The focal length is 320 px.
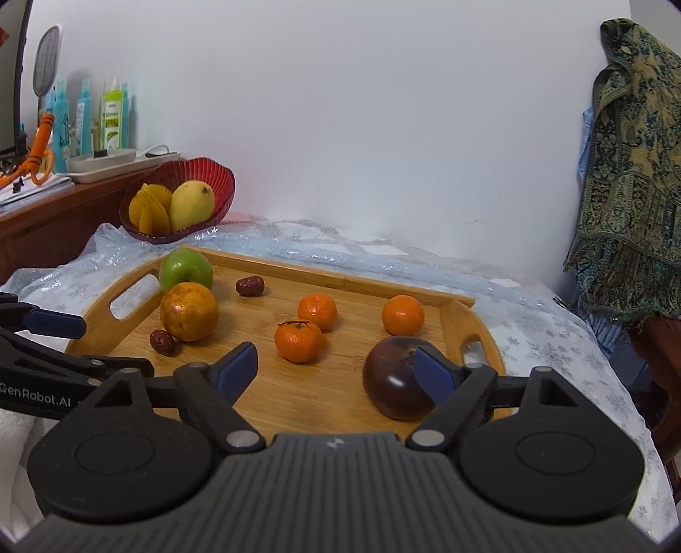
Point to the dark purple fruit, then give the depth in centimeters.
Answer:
(396, 383), 20.1 centimeters

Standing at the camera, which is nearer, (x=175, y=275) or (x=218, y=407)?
(x=218, y=407)

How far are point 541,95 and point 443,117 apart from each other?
0.732 feet

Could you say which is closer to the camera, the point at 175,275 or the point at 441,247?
the point at 175,275

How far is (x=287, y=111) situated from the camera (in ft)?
1.971

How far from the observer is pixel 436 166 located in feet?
1.925

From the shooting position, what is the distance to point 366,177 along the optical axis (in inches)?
24.69

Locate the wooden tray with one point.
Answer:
(366,277)

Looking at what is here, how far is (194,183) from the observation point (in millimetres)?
441

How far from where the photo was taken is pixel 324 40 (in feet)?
1.704

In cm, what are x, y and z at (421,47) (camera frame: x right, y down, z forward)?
(16.2, -43.7, 49.0)

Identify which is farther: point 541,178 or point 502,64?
point 541,178

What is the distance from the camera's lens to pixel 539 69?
17.47 inches

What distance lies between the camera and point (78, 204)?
15.40 inches

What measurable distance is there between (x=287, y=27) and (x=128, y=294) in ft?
1.970

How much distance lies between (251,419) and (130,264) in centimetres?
31.6

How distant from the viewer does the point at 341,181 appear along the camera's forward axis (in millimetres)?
641

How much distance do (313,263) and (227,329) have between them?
0.644 ft

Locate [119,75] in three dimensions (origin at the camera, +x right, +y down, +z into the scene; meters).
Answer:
(-0.630, -0.566, 0.619)
